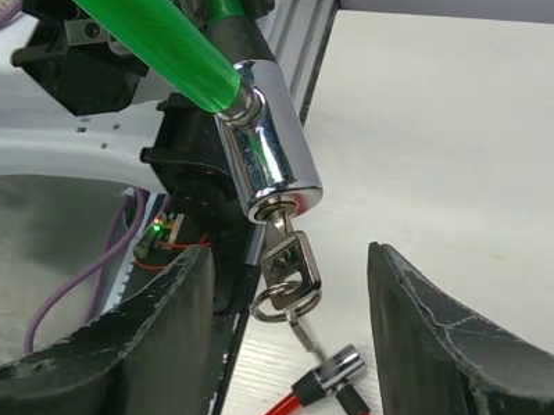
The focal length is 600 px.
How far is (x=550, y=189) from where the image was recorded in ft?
1.75

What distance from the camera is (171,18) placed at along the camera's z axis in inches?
4.29

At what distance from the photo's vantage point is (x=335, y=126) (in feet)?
2.00

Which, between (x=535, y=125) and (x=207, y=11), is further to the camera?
(x=535, y=125)

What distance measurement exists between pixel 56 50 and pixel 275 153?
0.26 m

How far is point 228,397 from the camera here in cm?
50.2

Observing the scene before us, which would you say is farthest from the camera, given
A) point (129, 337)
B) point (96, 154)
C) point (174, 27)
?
point (96, 154)

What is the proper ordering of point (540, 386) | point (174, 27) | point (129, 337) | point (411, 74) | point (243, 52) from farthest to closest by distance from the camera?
point (411, 74) > point (243, 52) > point (174, 27) > point (129, 337) > point (540, 386)

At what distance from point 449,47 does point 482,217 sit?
0.674 feet

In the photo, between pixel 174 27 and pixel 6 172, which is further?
pixel 6 172

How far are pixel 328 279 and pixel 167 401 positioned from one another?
45.2cm

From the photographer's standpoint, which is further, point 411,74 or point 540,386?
point 411,74

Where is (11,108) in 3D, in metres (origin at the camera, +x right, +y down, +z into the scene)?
(-0.189, -0.071, 0.431)

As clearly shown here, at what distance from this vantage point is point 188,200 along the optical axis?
0.48 m

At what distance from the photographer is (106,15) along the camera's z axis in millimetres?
101

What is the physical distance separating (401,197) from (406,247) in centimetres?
5.1

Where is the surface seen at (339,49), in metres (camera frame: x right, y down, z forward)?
(0.070, -0.176, 0.660)

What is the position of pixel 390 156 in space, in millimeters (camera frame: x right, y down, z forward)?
(111, -50, 581)

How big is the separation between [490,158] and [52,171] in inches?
15.58

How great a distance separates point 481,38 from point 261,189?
22.12 inches

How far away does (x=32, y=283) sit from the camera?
1.925 feet

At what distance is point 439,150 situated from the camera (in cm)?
57.4

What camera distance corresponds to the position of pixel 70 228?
610 millimetres
